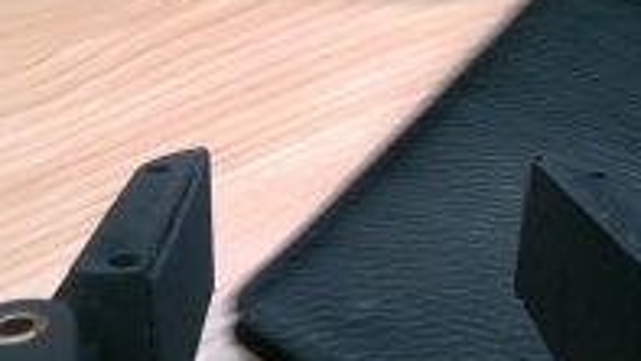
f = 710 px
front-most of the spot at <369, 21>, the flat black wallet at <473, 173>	The flat black wallet at <473, 173>
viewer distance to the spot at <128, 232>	3.1in
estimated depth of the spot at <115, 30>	9.2in
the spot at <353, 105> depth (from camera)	8.5in
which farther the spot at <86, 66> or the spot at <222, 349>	The spot at <86, 66>
